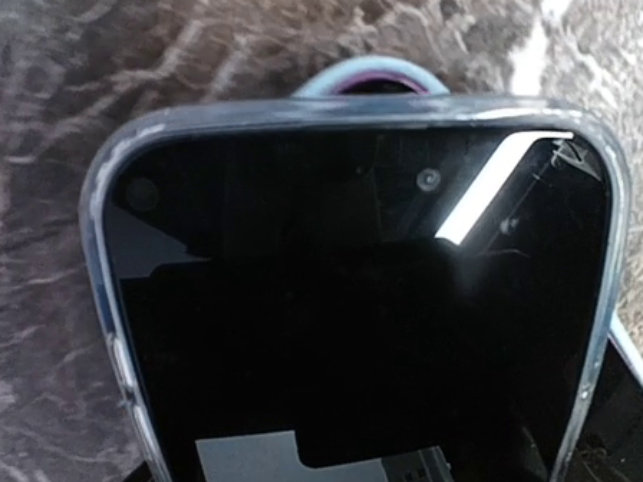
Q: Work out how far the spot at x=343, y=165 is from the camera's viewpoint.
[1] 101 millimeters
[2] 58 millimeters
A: [2]
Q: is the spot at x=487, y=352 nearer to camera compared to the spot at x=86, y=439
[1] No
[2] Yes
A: [2]
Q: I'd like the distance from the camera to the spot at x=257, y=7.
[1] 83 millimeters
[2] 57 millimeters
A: [1]
